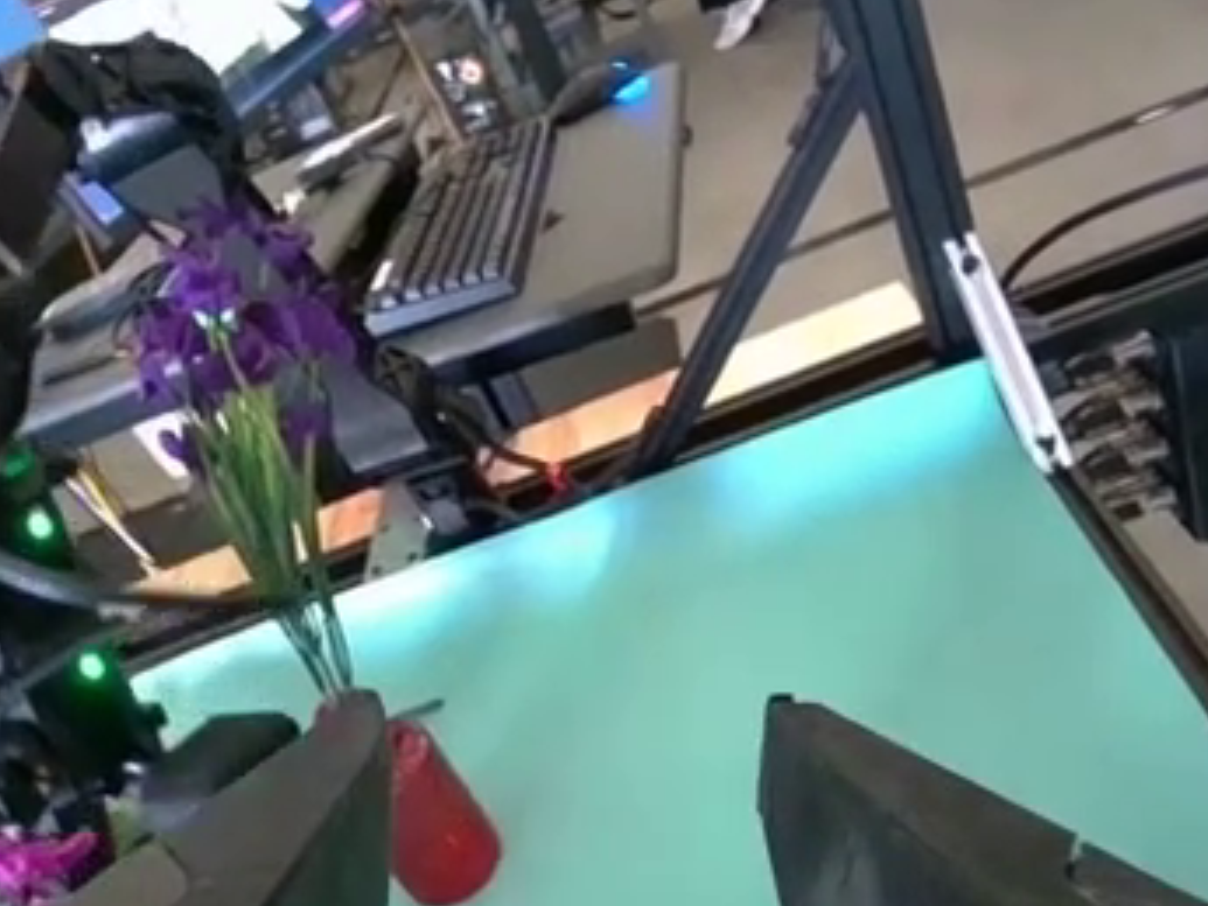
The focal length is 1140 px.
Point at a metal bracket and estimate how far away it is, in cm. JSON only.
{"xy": [985, 299], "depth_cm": 67.0}
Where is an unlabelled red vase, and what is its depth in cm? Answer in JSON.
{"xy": [442, 823], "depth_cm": 57.5}
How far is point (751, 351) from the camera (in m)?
0.880
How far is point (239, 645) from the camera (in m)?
0.851
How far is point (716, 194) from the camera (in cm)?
317.2
